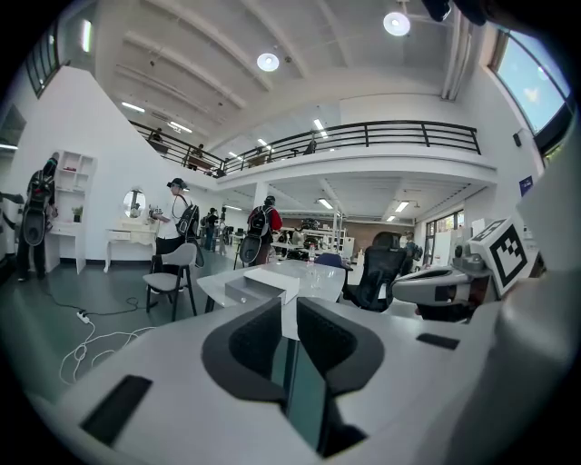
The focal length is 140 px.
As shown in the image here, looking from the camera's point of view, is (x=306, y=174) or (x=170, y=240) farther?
(x=306, y=174)

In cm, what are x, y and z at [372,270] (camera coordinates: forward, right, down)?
(116.1, 78.8, 37.0)

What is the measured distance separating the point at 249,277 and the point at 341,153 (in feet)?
9.205

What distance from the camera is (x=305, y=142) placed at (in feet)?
11.178

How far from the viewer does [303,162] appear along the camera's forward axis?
2827 mm

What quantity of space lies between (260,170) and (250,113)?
325.7cm

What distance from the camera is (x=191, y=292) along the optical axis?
1.137m

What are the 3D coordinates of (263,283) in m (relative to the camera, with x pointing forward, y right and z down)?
(0.585, -0.118, 0.236)

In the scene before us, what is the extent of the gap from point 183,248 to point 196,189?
14.916 ft

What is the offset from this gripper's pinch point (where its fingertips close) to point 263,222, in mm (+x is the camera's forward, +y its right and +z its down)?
(1748, -370, -183)

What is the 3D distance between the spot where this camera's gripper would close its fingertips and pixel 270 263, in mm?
1175

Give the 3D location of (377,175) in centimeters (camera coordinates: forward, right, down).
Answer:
(231.3, 171.5, -109.8)

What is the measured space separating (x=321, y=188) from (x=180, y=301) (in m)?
4.255

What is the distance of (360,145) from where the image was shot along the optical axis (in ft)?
8.029

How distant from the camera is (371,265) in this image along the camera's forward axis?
1155 mm

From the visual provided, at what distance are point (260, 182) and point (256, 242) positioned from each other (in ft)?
7.603

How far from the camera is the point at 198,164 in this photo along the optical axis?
419.4 cm

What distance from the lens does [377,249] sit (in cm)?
112.8

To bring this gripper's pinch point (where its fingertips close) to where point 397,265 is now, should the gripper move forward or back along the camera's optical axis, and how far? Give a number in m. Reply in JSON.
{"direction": "forward", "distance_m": 1.032}

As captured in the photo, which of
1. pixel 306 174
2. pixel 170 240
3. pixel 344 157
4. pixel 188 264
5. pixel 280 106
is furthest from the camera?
pixel 280 106

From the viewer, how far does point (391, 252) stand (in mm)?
1115

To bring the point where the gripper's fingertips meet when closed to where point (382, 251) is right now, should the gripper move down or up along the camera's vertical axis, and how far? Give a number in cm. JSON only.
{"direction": "down", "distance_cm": 13.0}

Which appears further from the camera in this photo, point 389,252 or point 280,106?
point 280,106

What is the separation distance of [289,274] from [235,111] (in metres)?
6.907

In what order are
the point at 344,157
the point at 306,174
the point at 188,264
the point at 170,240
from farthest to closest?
the point at 306,174 > the point at 344,157 > the point at 170,240 > the point at 188,264

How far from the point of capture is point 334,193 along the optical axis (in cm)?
429.9

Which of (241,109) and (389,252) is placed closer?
(389,252)
